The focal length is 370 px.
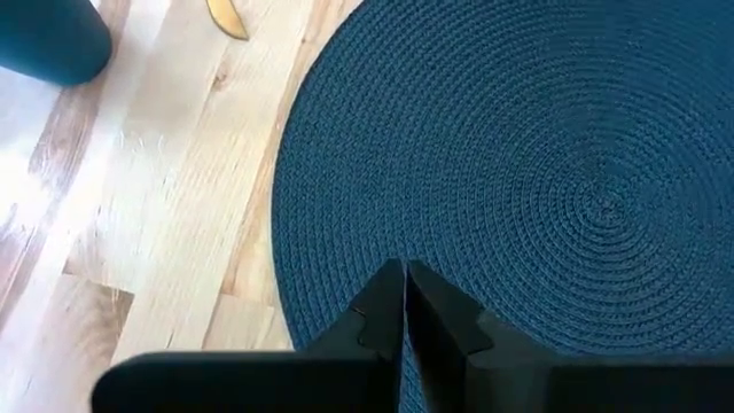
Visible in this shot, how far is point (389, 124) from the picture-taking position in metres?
0.23

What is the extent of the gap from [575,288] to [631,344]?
0.134 ft

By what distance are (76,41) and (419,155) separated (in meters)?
0.21

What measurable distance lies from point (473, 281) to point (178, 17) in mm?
253

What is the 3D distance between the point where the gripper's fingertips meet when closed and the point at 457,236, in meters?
0.11

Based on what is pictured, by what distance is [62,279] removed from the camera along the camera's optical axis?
213 mm

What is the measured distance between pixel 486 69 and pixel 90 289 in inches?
10.69

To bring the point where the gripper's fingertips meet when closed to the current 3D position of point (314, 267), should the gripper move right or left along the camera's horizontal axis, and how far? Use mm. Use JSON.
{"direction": "left", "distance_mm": 42}

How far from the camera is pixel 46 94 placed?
0.772ft

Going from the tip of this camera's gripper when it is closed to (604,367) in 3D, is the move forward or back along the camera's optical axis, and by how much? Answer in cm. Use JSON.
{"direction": "back", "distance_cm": 7.5}

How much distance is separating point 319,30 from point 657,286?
0.25 metres

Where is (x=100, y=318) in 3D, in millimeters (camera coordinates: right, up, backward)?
(-154, -61, -209)

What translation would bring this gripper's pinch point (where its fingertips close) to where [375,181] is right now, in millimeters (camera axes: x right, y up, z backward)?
(-7, 36, -111)

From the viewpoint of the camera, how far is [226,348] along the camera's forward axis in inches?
8.07

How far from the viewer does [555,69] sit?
231 mm

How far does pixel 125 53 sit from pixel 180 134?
7.1 centimetres

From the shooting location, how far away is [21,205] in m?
0.22

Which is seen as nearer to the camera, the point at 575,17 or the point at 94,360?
the point at 94,360

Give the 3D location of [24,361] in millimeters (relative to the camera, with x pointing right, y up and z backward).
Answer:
(-193, -84, -205)

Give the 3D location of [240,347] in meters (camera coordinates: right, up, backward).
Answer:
(-0.072, -0.076, -0.205)

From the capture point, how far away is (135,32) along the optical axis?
0.24 metres

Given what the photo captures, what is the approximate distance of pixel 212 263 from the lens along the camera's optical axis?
8.41 inches

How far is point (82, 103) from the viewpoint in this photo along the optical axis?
0.767 ft
